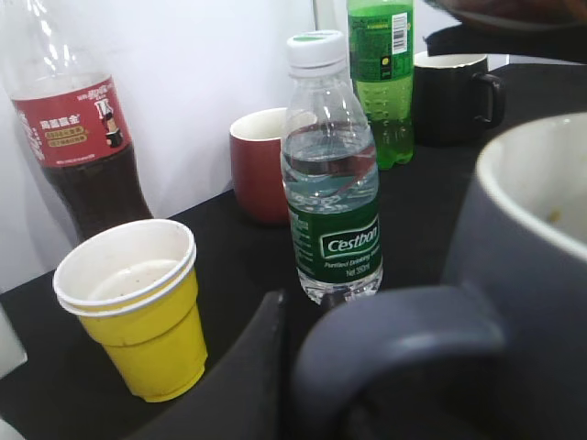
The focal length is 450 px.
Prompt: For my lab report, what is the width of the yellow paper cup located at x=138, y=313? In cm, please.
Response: 5.9

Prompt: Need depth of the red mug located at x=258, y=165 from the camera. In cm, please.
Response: 36.3

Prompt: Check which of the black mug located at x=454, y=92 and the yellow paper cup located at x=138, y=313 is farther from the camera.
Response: black mug

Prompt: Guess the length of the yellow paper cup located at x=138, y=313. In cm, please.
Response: 9.7

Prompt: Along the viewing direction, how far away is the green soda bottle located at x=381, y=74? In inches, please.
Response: 16.4

